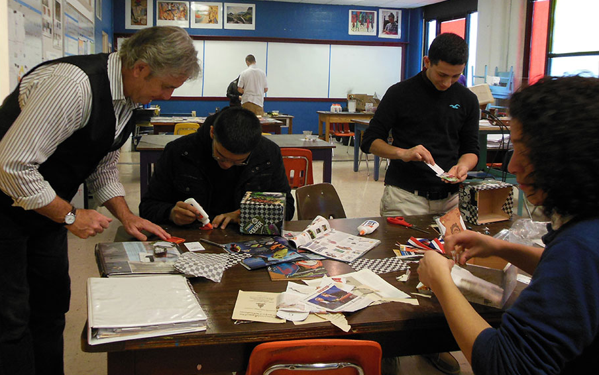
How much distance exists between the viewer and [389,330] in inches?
52.7

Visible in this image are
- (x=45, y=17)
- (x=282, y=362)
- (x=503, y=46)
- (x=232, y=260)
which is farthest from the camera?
(x=503, y=46)

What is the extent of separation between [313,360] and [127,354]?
1.41 feet

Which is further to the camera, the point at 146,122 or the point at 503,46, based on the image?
the point at 503,46

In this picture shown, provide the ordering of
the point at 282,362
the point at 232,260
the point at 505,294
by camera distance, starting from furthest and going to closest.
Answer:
1. the point at 232,260
2. the point at 505,294
3. the point at 282,362

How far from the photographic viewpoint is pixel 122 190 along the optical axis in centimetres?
207

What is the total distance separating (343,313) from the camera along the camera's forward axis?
4.49 feet

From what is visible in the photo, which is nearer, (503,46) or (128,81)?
(128,81)

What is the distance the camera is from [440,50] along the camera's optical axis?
2.42 m

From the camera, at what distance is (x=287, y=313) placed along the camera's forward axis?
1339mm

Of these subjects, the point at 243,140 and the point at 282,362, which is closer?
the point at 282,362

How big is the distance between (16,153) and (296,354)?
912 millimetres

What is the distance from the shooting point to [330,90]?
40.3 ft

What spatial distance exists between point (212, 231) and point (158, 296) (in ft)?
2.40

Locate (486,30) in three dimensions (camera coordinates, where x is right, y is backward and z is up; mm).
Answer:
(3403, -9528, 2871)

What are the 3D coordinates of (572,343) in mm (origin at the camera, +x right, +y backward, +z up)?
(486, -927, -277)

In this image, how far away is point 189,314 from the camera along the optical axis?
1.27 metres

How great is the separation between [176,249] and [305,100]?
10.7 meters

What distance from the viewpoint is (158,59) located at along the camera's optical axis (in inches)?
61.5

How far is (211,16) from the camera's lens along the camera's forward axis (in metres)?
11.3

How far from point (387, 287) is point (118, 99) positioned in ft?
3.28

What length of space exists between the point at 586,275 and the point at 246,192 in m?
1.53

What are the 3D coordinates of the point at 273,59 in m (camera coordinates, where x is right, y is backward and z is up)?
(-0.59, -11.76, 2.88)
